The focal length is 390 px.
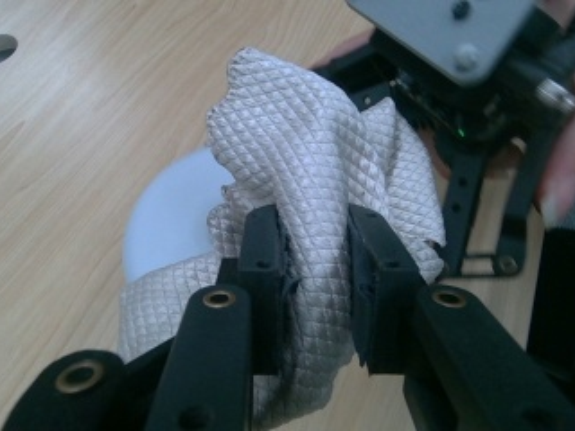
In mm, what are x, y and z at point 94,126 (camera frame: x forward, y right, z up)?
(322, -163, 75)

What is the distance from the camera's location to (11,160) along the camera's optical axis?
307 mm

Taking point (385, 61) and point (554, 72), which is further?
point (385, 61)

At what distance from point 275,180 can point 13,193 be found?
281mm

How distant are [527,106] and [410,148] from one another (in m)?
0.045

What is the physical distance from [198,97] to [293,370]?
0.292 metres

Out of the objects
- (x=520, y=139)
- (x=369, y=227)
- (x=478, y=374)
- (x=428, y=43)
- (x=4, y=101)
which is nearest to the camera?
(x=478, y=374)

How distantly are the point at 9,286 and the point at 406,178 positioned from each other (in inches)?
10.42

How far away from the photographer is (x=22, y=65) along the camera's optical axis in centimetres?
36.5

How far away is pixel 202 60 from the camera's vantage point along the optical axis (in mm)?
358

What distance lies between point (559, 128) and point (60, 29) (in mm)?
444

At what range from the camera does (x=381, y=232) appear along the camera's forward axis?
0.088 m

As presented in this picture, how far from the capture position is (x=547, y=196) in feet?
0.465

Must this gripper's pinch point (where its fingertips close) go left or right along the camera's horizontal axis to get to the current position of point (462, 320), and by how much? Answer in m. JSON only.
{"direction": "right", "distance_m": 0.024}

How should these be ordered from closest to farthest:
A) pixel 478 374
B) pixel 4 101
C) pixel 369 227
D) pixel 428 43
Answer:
pixel 478 374, pixel 369 227, pixel 428 43, pixel 4 101

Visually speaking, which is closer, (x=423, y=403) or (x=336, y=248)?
(x=423, y=403)

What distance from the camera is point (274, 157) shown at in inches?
4.07

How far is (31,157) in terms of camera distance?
1.011ft

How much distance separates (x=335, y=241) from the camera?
0.093 metres

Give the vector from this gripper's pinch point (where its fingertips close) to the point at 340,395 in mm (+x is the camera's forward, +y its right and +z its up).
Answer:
(104, 24, -93)

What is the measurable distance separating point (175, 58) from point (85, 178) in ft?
0.474

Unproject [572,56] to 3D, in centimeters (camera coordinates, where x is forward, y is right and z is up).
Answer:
(13.6, 9.7, 5.4)

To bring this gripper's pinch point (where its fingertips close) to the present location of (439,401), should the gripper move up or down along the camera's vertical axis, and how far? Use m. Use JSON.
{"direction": "down", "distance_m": 0.024}

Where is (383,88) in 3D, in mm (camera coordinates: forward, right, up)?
(175, 43, 56)

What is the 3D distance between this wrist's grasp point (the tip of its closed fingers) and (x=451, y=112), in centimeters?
8.7

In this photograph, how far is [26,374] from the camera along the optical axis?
0.741 ft

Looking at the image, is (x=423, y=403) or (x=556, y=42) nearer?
(x=423, y=403)
